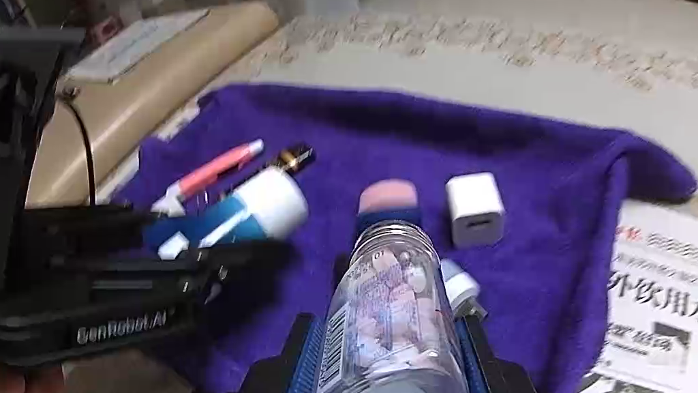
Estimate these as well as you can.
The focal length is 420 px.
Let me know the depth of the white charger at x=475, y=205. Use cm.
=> It's about 20.9 cm away.
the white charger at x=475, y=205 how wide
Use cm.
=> My estimate is 2.7 cm.
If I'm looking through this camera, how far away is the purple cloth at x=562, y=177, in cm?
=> I'd estimate 22.4 cm.
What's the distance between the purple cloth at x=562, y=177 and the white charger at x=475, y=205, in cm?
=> ~6.0 cm
